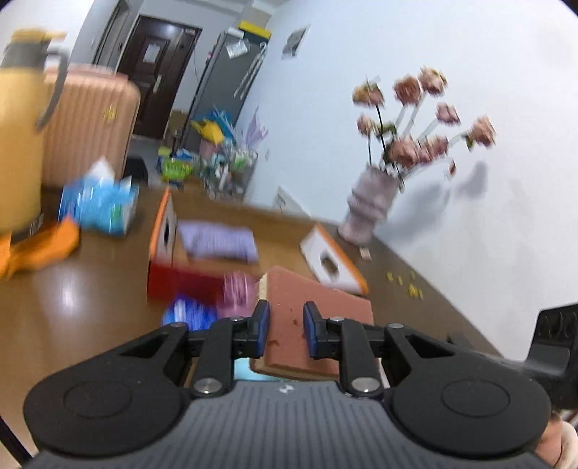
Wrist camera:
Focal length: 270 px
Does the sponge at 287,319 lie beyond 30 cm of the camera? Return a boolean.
False
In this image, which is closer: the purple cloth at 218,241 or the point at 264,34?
The purple cloth at 218,241, I think.
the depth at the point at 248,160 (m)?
Looks like 2.097 m.
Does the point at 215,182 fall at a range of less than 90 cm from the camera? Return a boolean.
False
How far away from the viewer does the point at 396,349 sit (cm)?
Roughly 8.0 cm from the viewpoint.
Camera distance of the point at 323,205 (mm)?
It's roughly 1332 mm from the lens.
